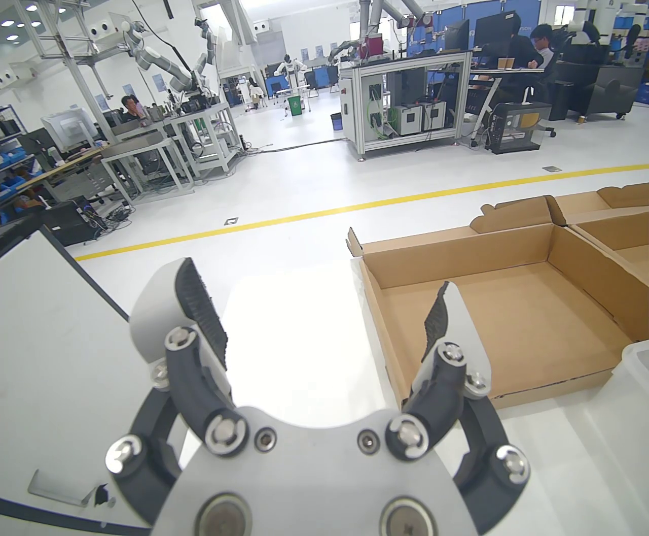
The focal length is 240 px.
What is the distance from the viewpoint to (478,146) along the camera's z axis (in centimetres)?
268.1

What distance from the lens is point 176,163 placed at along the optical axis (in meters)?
3.297

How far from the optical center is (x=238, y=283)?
1.599 ft

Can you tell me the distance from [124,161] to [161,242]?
2.030 metres

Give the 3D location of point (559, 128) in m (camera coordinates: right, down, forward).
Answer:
(3.017, -1.775, 2.736)

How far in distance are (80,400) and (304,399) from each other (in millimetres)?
440

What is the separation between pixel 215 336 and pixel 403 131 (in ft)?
10.987

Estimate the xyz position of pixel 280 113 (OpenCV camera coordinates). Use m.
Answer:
(-0.847, -3.704, 5.580)

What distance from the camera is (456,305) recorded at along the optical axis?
9.7cm

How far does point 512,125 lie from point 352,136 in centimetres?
173.7

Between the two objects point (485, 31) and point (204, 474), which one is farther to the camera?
point (485, 31)

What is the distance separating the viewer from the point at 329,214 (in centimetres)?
206.6

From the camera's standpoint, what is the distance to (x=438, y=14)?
2488mm

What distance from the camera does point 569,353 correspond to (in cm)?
26.9

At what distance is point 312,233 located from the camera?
1.908m

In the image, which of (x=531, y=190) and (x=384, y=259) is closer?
(x=384, y=259)

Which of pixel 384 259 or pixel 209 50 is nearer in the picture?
pixel 384 259

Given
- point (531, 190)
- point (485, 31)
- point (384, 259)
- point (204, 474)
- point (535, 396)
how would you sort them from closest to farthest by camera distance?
1. point (204, 474)
2. point (535, 396)
3. point (384, 259)
4. point (531, 190)
5. point (485, 31)

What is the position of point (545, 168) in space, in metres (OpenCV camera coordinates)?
(2.091, -0.938, 2.071)

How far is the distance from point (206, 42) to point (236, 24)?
69.73 inches

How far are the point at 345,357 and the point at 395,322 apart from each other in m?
0.089

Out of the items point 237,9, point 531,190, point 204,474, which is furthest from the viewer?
point 237,9

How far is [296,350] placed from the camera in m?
0.354
